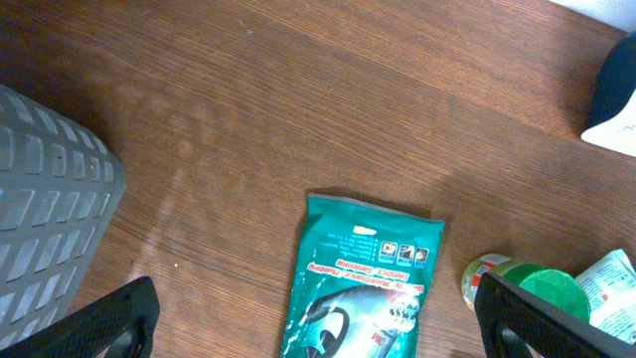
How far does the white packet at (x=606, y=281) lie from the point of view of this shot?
31.6 cm

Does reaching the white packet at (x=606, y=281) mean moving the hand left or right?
right

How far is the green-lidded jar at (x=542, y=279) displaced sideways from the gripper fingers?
right by 17.9 cm

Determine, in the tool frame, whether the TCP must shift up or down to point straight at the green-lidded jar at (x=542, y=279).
down

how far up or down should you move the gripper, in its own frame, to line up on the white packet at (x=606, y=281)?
down by 15.8 cm

